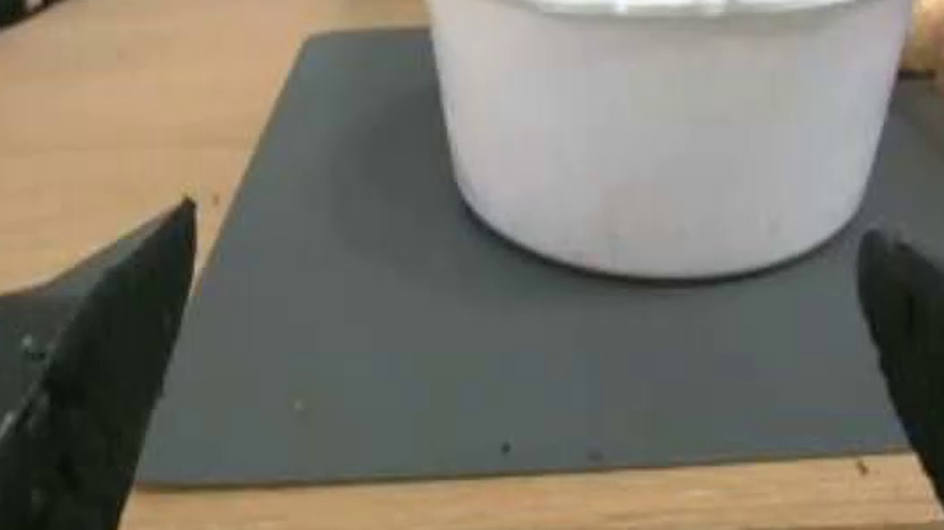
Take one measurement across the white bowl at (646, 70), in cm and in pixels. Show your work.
True span ≈ 17.4 cm
Opposite edges: (439, 70), (895, 70)
Span in pixels = 895 − 439 = 456 px
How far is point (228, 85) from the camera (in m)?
0.554
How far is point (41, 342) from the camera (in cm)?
9.0
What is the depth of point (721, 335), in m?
0.309
